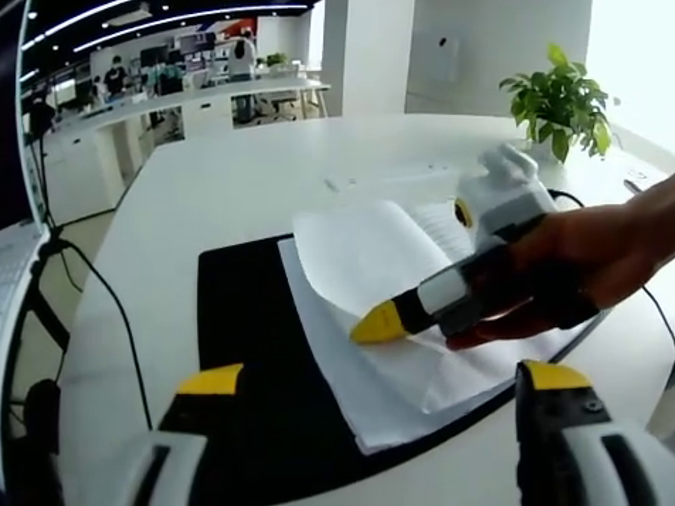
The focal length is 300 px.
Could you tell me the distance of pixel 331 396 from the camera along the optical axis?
229mm

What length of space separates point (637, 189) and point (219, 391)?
114.4 centimetres

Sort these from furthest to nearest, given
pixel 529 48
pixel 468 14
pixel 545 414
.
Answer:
pixel 468 14, pixel 529 48, pixel 545 414

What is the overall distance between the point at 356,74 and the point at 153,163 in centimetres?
238.4

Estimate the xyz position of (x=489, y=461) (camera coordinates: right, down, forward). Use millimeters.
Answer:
(109, 166, 167)

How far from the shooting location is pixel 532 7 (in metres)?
1.547

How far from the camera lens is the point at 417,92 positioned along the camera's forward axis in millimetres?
3272

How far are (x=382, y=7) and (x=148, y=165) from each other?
2642 millimetres

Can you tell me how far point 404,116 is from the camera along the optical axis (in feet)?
3.547

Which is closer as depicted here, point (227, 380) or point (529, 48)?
point (227, 380)

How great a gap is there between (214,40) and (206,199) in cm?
484.6

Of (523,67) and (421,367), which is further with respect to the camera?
(523,67)

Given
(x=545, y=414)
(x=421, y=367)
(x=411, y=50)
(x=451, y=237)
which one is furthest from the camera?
(x=411, y=50)

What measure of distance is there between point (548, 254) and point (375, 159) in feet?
1.809

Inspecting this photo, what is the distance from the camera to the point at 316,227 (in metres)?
0.416

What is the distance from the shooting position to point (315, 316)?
0.300 meters

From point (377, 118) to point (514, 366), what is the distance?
1030 millimetres

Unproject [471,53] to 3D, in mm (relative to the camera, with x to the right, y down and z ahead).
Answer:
(1320, -2074, 2353)

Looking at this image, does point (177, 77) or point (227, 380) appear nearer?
point (227, 380)

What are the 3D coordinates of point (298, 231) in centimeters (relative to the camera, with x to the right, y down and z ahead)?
(-5.4, -2.9, 41.0)

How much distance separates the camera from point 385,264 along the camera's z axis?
349 mm

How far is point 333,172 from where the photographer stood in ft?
1.977

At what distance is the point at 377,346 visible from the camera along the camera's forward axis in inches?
10.43
